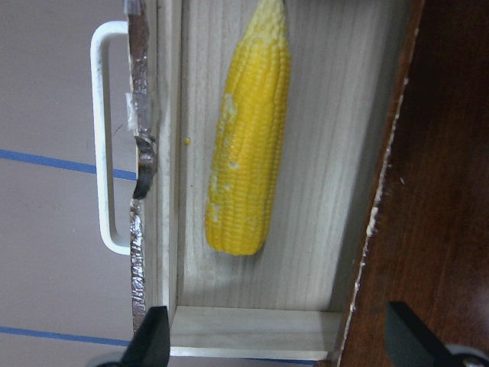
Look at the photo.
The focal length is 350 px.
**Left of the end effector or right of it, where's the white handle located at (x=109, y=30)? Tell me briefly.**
The lateral correction needed for the white handle located at (x=109, y=30) is to the left.

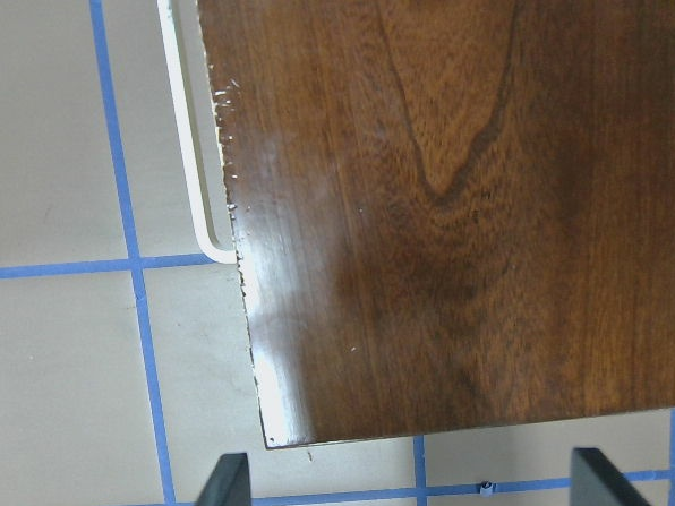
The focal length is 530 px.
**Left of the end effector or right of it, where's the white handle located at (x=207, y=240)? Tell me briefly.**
The lateral correction needed for the white handle located at (x=207, y=240) is to the left.

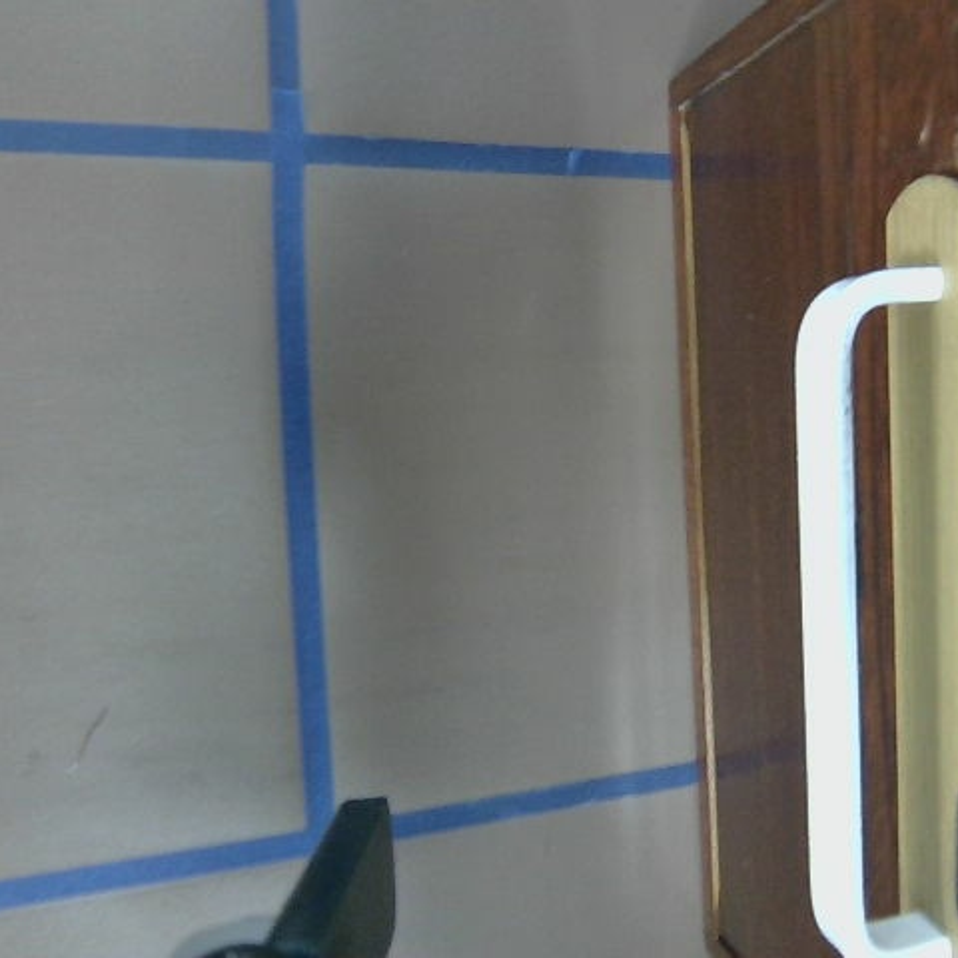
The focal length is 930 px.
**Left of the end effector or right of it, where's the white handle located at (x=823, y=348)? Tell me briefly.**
The lateral correction needed for the white handle located at (x=823, y=348) is to the right.

